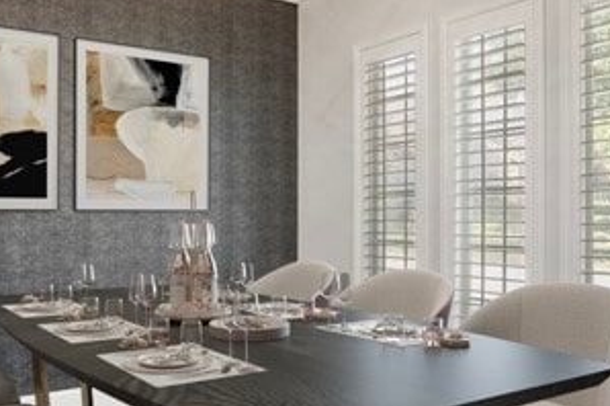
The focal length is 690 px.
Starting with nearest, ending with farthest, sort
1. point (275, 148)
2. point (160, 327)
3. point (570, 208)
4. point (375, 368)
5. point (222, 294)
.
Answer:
point (375, 368) → point (160, 327) → point (222, 294) → point (570, 208) → point (275, 148)

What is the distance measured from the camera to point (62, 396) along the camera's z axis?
3.88 m

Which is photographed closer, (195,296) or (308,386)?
(308,386)

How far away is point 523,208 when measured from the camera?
359cm

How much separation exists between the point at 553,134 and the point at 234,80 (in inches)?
86.2

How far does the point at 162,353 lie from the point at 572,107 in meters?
2.43

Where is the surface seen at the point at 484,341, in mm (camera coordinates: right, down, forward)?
(536, 421, 2132)

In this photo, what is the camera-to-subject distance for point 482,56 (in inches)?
151

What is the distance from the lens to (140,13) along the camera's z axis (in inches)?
170

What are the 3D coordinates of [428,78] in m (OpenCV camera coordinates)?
(0.71, -0.71, 4.11)

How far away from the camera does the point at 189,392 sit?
4.75 ft

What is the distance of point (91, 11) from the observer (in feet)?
13.5

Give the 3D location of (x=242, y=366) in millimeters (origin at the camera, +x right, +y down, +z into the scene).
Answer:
(-159, 409, 1699)

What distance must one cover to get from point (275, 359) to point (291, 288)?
1.75 m

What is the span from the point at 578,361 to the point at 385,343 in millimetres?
508

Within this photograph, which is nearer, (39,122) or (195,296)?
(195,296)

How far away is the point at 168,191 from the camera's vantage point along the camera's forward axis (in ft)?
14.4

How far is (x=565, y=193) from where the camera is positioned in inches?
133

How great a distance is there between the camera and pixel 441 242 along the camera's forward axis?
3.96 meters

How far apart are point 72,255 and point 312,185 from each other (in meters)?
1.81

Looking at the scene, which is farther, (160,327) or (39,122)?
(39,122)

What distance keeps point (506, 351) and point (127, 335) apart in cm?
109

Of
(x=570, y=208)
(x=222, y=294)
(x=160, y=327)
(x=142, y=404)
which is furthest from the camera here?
(x=570, y=208)
